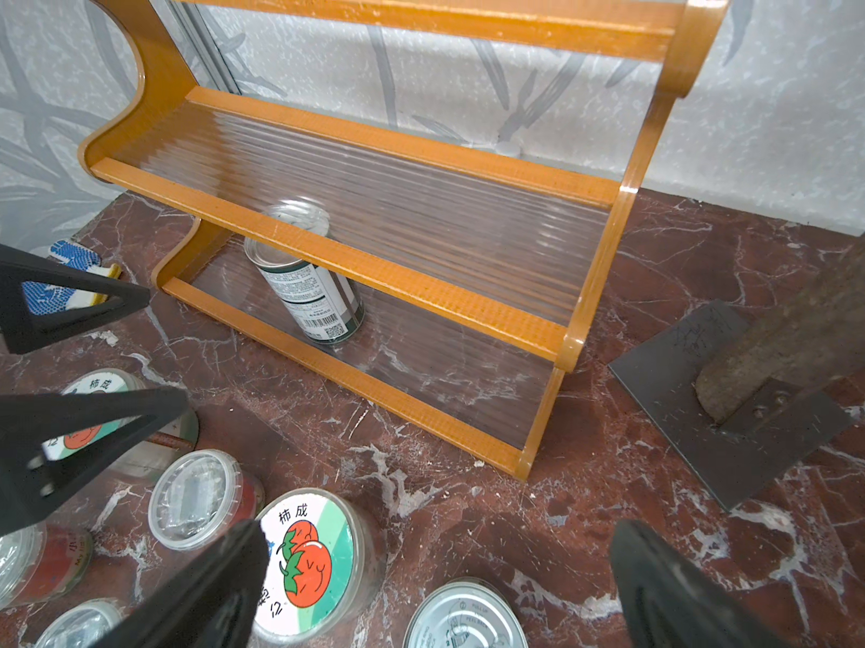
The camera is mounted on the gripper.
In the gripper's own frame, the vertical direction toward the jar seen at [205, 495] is down.
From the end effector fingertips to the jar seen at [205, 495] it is 28.4 cm.
